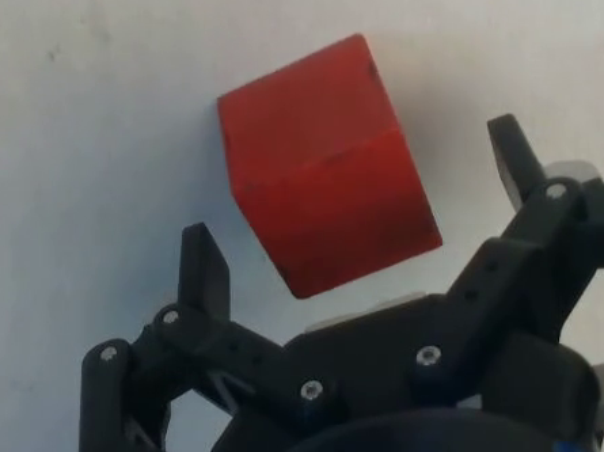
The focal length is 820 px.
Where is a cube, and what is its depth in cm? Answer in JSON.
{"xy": [325, 167], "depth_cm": 22.1}
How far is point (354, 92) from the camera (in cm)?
23.1
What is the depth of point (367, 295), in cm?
33.1
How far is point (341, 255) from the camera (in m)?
0.243
